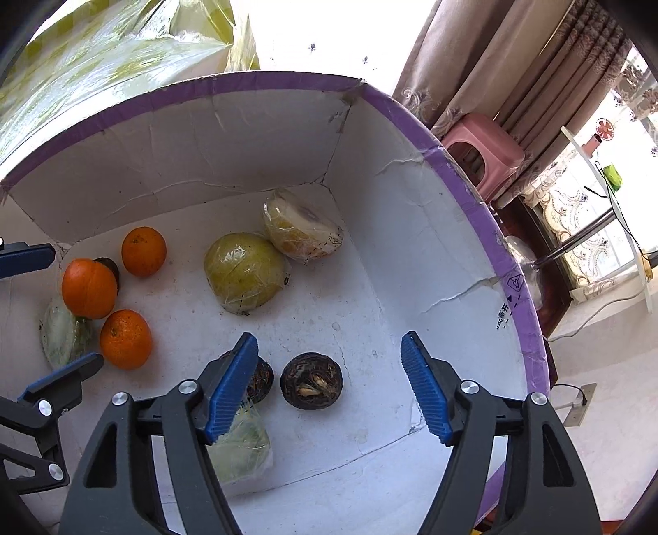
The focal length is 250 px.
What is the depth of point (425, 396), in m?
0.08
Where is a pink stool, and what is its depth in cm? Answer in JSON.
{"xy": [503, 157], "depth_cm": 67.9}
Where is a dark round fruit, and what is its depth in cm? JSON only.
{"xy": [311, 380], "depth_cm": 14.5}
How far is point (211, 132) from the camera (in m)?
0.14
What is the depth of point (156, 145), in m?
0.13
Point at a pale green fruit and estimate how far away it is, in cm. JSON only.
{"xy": [245, 270], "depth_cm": 15.9}
